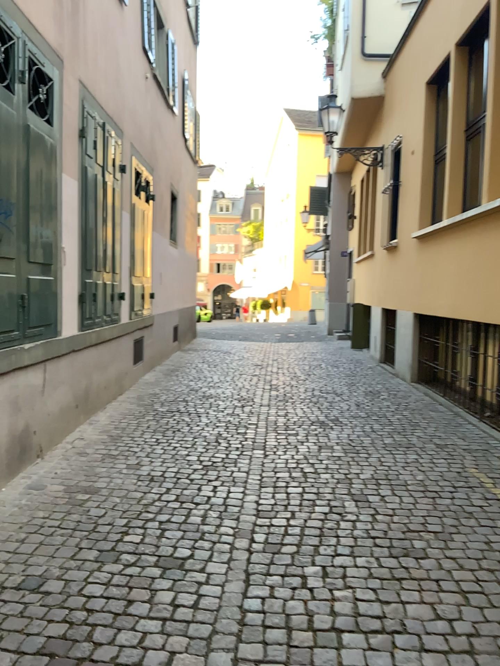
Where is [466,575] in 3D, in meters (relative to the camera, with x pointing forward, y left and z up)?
(2.57, -1.00, -1.15)

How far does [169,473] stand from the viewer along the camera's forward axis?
3912 millimetres

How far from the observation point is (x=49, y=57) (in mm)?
4219

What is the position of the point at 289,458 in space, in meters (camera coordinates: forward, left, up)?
(4.30, -0.31, -1.02)

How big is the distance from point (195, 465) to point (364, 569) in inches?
68.7

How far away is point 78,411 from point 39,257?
4.96ft

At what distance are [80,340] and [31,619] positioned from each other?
9.89 ft

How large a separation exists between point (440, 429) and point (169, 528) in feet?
9.38

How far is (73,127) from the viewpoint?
15.7 ft

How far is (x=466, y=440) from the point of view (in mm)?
4695

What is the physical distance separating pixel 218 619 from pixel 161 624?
23 centimetres

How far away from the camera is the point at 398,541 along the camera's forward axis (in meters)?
2.91

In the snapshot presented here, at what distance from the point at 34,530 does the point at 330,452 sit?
2284mm

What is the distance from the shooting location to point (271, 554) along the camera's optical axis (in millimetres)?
2791

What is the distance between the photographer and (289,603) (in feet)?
7.69

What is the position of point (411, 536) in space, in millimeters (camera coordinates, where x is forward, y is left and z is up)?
(2971, -864, -1119)

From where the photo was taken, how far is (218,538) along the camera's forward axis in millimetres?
2963

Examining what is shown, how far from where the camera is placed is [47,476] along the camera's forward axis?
378 centimetres
